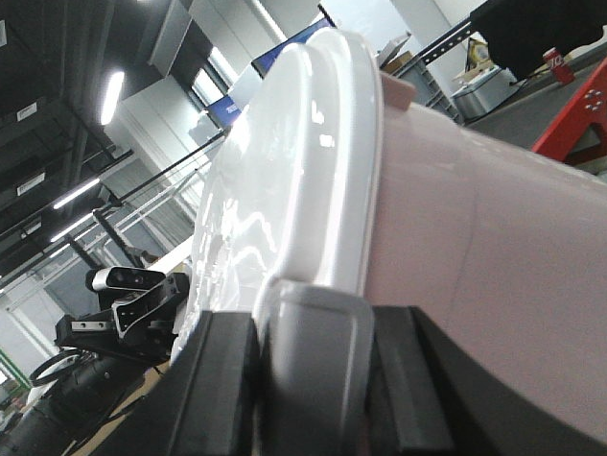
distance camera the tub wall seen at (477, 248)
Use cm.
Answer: 13.6 cm or so.
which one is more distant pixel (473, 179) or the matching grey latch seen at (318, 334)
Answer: I think pixel (473, 179).
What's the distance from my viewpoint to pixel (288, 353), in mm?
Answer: It's about 95 mm away.
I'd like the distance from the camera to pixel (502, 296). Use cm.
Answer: Close to 13.9 cm.
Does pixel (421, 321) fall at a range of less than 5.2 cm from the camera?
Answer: No
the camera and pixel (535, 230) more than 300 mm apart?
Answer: No
